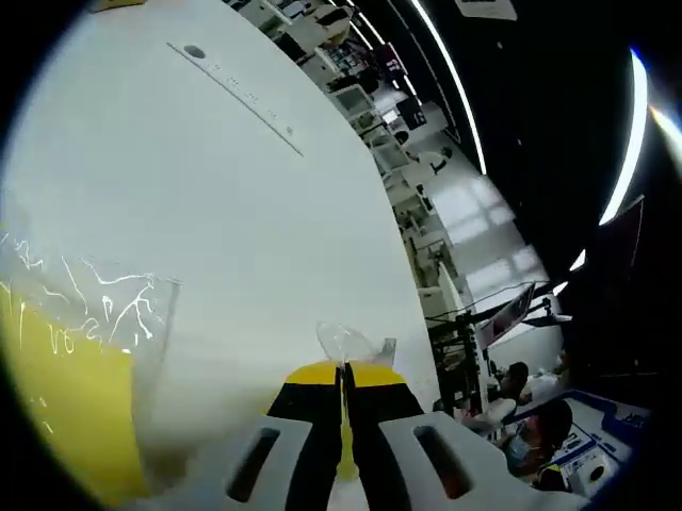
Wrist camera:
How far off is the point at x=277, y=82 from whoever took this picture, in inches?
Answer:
approximately 14.2 in
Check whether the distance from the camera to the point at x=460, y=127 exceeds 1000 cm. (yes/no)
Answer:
no
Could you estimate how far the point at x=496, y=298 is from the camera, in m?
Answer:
approximately 3.587 m
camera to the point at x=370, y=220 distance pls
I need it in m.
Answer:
approximately 0.475 m
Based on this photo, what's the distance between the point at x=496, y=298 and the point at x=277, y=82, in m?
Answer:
approximately 4.591 m
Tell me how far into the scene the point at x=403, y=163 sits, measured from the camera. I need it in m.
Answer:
approximately 2.794 m
